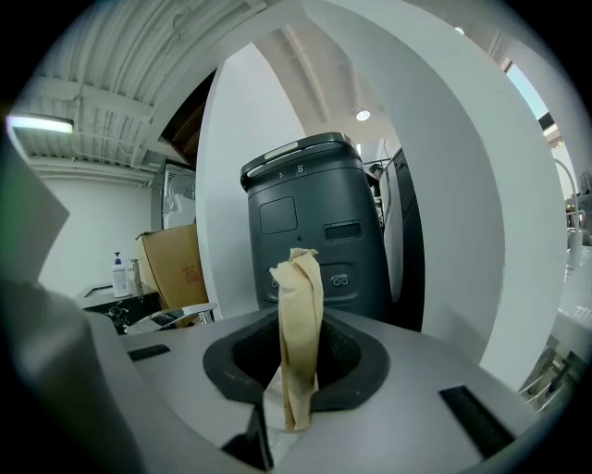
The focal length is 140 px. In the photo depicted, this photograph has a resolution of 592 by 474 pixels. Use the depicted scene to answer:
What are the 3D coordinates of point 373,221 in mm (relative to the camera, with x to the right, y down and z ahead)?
(249, -58, 436)

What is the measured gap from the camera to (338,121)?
4.432 meters

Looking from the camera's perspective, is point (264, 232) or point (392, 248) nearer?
point (264, 232)

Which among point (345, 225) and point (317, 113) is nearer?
point (345, 225)

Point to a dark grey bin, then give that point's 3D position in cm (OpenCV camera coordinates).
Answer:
(314, 232), at (5.0, -2.0, 46.3)

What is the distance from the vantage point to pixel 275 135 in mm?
1313

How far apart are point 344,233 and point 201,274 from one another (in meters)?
0.707

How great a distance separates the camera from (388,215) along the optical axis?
69.8 cm

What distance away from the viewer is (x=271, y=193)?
52.1cm

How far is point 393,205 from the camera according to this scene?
2.059 feet

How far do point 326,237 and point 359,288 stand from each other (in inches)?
7.90

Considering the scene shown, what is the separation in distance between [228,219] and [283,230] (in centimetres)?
37.4

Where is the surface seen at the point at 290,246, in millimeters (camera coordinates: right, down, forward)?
(-28, 28, 493)

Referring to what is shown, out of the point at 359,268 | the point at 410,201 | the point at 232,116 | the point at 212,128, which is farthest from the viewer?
the point at 232,116

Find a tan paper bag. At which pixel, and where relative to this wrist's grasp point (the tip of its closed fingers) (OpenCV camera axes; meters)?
[301, 324], offset (0.008, 0.003, -0.023)

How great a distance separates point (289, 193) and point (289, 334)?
1.531 feet

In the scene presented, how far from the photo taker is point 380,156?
470.1 centimetres

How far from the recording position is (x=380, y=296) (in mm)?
428

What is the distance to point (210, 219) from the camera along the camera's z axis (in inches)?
23.23
